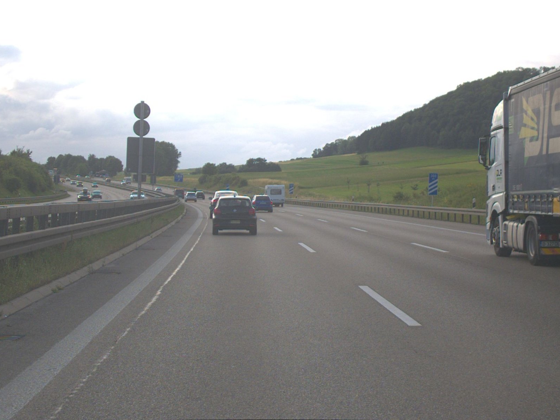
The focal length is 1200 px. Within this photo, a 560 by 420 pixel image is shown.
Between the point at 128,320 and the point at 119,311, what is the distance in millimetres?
1164

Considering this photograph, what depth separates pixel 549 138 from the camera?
25.0 m

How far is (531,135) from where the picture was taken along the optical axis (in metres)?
27.3

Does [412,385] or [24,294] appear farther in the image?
[24,294]

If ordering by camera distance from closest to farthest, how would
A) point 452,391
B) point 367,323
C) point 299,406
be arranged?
point 299,406, point 452,391, point 367,323

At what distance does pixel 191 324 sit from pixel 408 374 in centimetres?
426

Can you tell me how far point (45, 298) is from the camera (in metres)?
16.7

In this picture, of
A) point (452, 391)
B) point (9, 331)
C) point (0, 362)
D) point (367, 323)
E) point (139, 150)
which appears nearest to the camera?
point (452, 391)

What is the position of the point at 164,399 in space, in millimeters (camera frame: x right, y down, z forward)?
(-862, 1407, 8964)

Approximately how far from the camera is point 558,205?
24262 mm

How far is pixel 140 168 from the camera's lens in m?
54.2

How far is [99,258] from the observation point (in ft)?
79.2

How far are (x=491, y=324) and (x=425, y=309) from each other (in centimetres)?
201

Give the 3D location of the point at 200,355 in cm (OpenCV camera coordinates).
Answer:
(-76, 138, 1143)

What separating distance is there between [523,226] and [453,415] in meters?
19.9

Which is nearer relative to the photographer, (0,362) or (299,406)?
(299,406)

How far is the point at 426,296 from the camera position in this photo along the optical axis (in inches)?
721

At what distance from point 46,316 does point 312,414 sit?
7.05 meters

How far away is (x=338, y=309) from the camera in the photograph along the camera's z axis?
1604 cm

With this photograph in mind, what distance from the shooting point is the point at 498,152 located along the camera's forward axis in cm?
2899

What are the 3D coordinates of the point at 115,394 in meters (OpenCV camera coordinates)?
(-1.26, 1.41, 9.20)

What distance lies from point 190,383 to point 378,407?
1726mm

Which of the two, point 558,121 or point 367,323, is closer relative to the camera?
point 367,323
